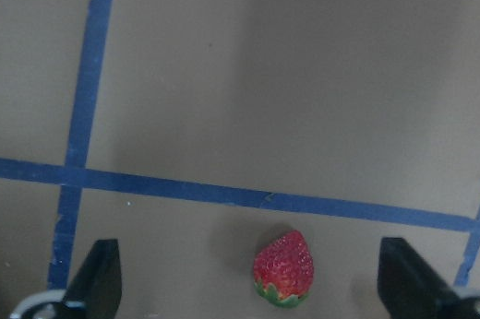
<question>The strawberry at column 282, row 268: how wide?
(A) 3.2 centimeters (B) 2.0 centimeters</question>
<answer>A</answer>
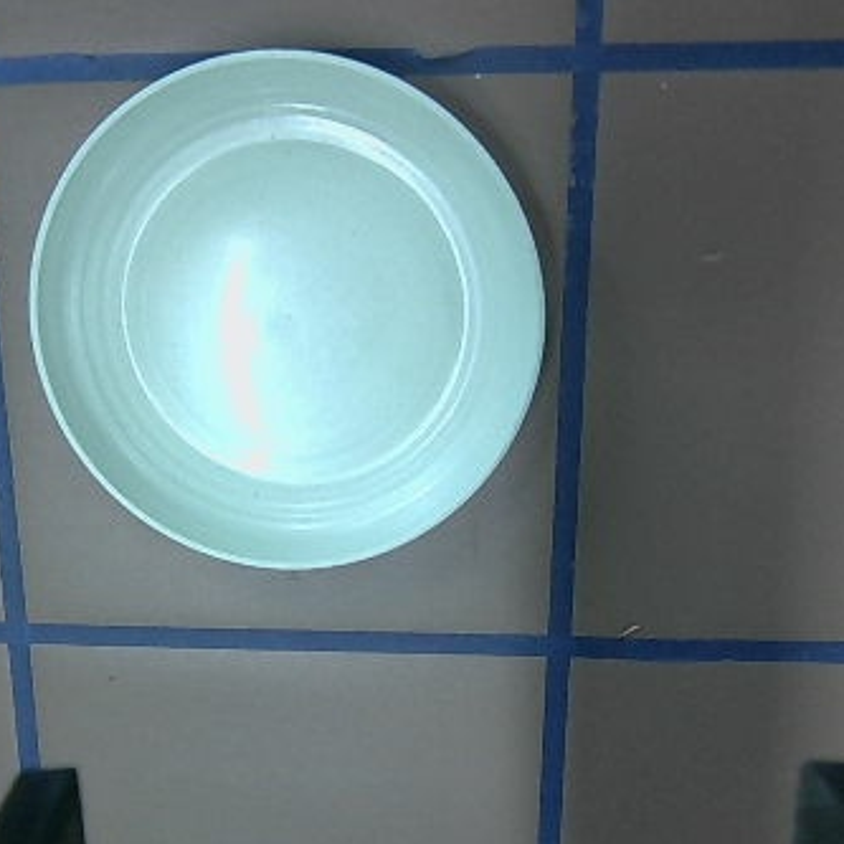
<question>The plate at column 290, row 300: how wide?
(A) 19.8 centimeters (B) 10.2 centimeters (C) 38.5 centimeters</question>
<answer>A</answer>
